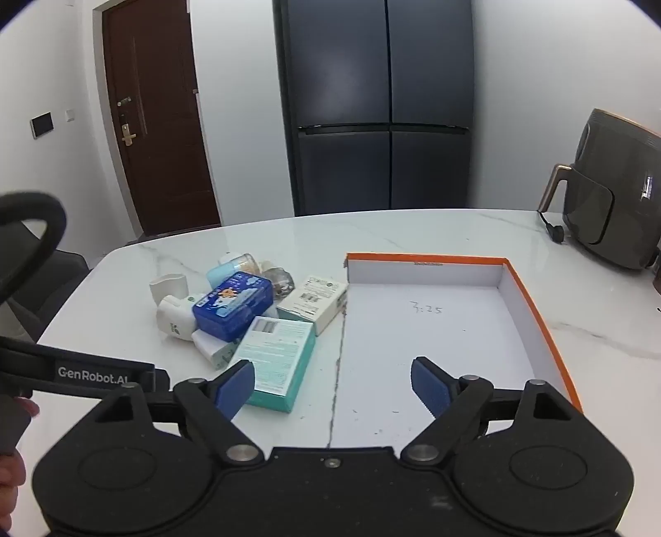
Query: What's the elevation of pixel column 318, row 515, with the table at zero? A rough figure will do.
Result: 21 cm
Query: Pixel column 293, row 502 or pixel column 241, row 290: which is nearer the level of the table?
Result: Pixel column 241, row 290
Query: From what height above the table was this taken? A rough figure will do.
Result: 26 cm
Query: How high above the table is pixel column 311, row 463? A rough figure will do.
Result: 20 cm
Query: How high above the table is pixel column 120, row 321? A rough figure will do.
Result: 0 cm
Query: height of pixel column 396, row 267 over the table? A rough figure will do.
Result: 3 cm
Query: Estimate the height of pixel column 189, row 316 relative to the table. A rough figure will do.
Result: 4 cm
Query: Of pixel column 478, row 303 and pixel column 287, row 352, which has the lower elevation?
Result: Pixel column 478, row 303
